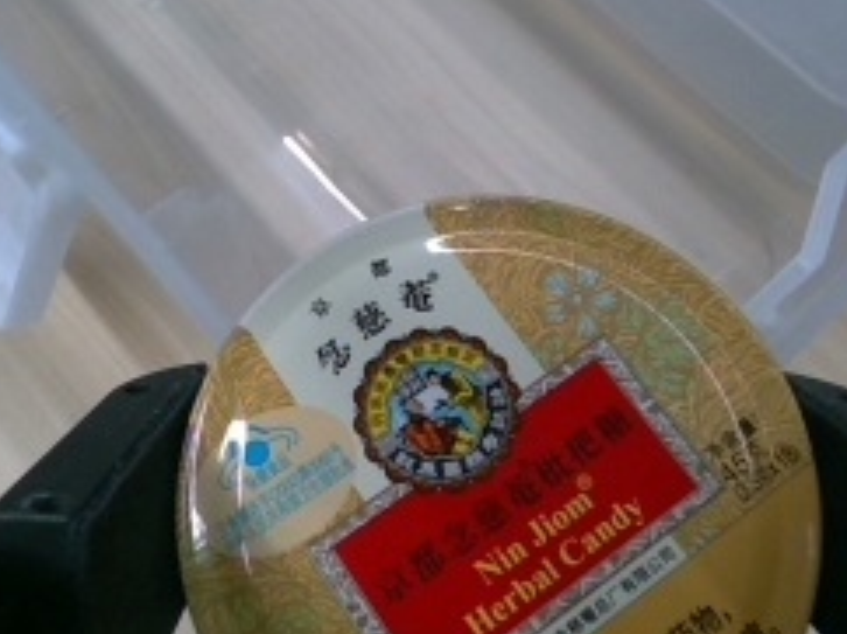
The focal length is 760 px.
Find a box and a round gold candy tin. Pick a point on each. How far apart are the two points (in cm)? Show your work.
Box: pixel (754, 89), depth ≈ 29.5 cm
Round gold candy tin: pixel (502, 502), depth ≈ 7.1 cm
Gap across the image ≈ 17.2 cm
Depth gap = 29.5 - 7.1 = 22.4 cm
Straight-line distance = sqrt(gap across the image^2 + depth gap^2) = sqrt(17.2^2 + 22.4^2) = 28.2 cm
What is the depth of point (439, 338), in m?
0.074
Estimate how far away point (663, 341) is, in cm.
7.4
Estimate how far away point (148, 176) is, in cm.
26.5
